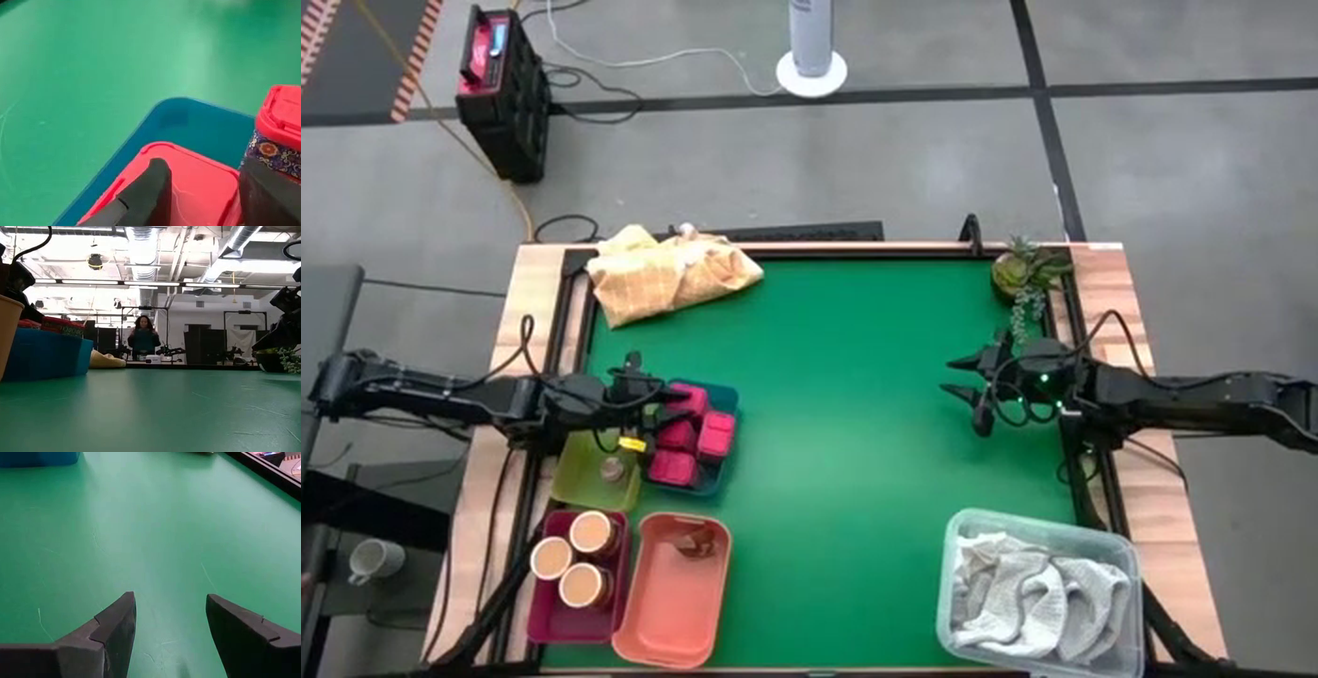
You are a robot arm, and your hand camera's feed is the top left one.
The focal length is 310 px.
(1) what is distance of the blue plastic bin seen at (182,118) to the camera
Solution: 0.233 m
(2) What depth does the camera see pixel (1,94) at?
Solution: 0.253 m
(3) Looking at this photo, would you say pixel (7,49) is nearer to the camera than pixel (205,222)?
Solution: Nope
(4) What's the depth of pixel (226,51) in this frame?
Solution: 0.293 m
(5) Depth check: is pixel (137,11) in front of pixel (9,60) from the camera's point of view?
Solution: Nope
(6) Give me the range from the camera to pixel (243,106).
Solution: 0.241 m
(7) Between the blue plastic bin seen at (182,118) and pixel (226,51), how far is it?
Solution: 0.101 m
